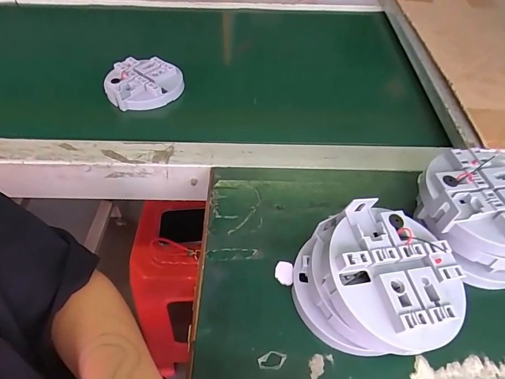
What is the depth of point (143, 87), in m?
0.446
